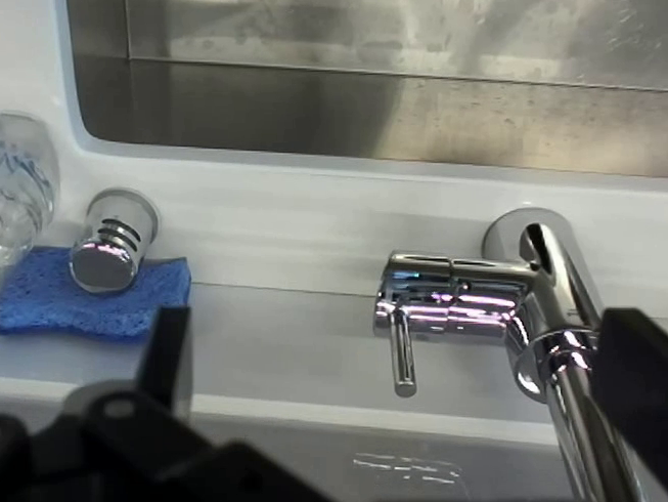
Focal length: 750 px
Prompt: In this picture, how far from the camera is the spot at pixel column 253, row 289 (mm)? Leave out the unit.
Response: 493

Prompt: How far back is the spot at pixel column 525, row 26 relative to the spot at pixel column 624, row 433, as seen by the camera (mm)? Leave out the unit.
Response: 427

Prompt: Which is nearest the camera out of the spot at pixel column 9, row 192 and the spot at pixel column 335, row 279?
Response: spot at pixel column 9, row 192

